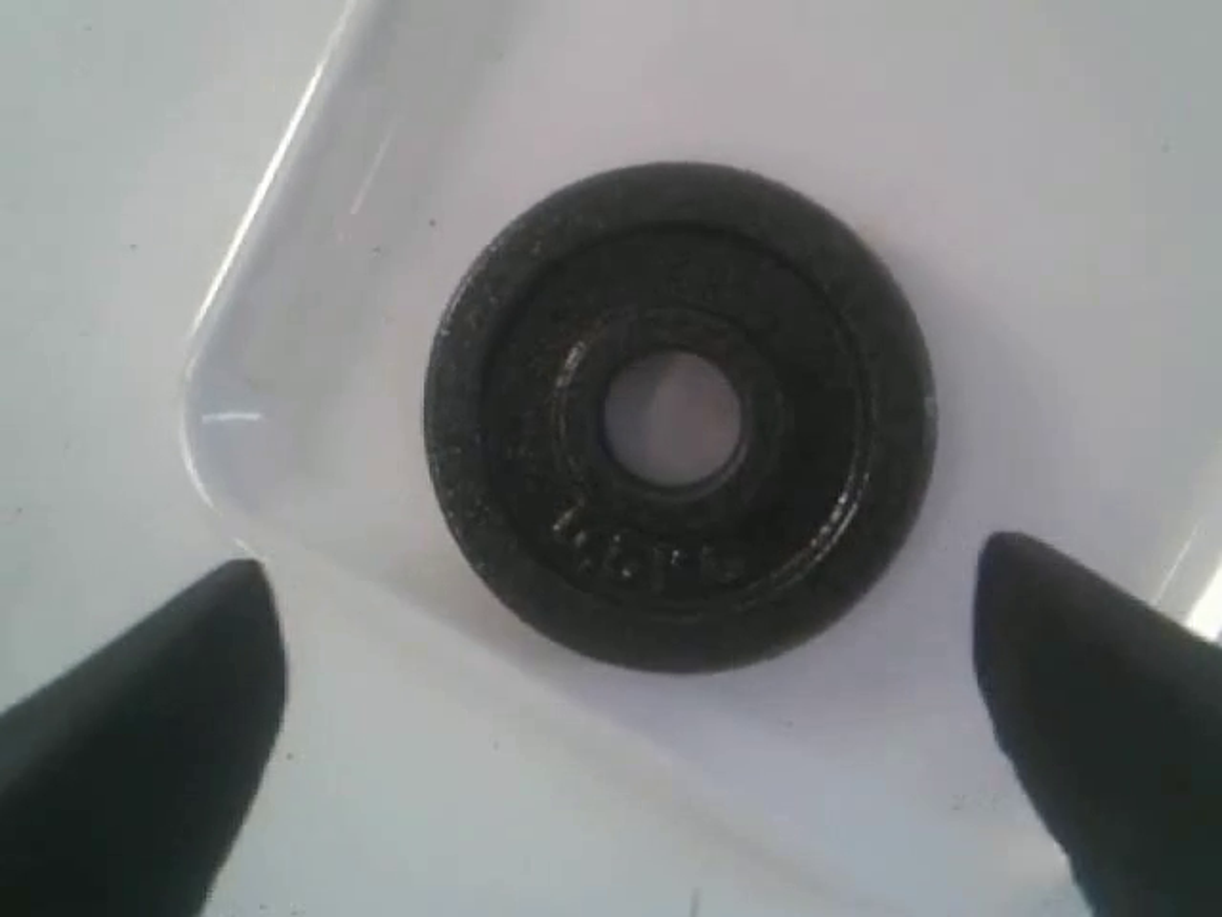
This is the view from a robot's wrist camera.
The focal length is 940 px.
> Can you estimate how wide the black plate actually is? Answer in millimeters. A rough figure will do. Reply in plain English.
Close to 91 mm.
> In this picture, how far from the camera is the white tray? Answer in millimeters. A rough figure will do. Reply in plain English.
Roughly 185 mm from the viewpoint.
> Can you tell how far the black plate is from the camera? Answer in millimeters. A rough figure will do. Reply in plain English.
The black plate sits about 176 mm away.
